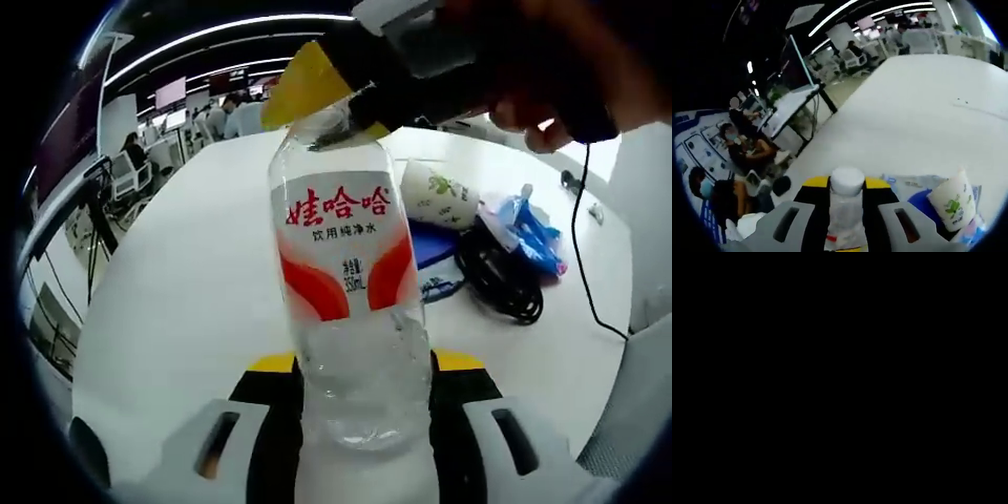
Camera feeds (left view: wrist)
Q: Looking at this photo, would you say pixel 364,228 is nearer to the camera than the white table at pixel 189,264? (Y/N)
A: Y.
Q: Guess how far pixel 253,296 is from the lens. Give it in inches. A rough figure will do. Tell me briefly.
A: From where the picture was taken, pixel 253,296 is about 7 in away.
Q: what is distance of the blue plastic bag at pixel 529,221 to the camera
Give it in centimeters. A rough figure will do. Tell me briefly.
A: In camera coordinates, the blue plastic bag at pixel 529,221 has a depth of 20 cm.
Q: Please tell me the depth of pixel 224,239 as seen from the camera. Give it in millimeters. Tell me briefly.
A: In camera coordinates, pixel 224,239 has a depth of 222 mm.
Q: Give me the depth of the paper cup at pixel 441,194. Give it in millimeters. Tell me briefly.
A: The camera sees the paper cup at pixel 441,194 at a depth of 193 mm.
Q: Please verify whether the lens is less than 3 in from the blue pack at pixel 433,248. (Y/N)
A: N.
